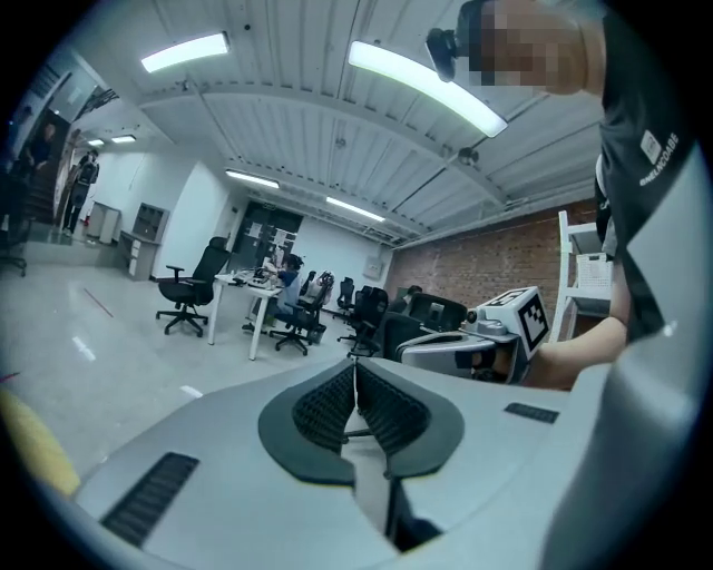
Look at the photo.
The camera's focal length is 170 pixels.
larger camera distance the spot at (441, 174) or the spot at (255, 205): spot at (255, 205)
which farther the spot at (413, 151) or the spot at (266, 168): spot at (266, 168)
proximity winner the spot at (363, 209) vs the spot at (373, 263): spot at (363, 209)
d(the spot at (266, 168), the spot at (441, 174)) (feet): 11
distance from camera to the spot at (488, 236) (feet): 6
